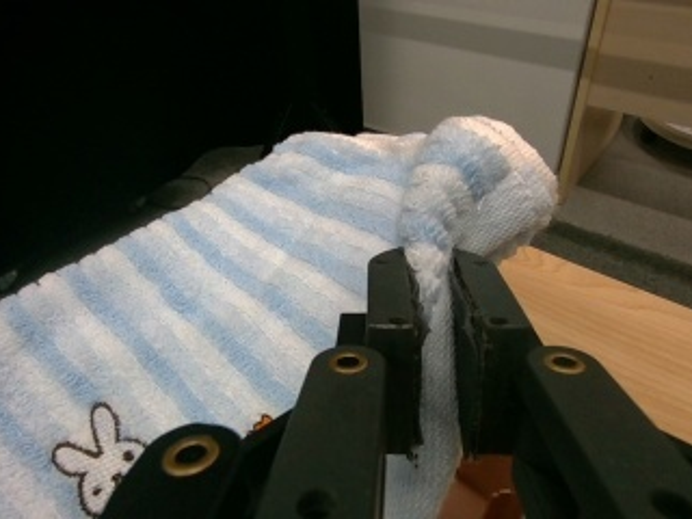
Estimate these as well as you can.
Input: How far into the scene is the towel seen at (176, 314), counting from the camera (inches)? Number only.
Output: 5.2
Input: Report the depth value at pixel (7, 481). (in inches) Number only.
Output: 4.0
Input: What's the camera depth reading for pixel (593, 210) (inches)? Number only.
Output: 52.6
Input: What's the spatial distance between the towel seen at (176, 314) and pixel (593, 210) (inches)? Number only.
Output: 56.8
